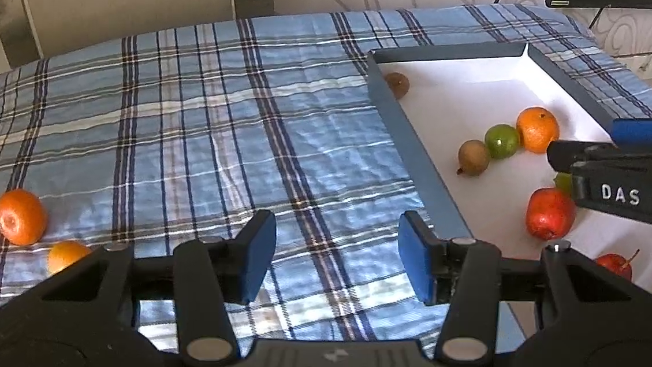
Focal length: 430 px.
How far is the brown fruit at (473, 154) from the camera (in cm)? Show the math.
True size ≈ 2.6 cm
Edges: (473, 139), (473, 175)
Size in pixels = 175 − 139 = 36 px
Distance = focal length × true size ÷ size in pixels = 430 × 2.6 ÷ 36 = 31.1 cm
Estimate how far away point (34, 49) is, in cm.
47.1
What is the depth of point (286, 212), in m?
0.278
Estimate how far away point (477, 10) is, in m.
0.535
